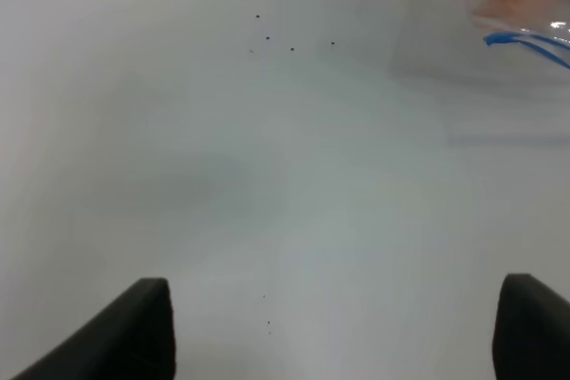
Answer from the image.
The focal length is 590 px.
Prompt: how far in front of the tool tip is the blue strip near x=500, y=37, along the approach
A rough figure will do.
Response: 39 cm.

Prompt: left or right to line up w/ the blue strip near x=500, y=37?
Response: Right.

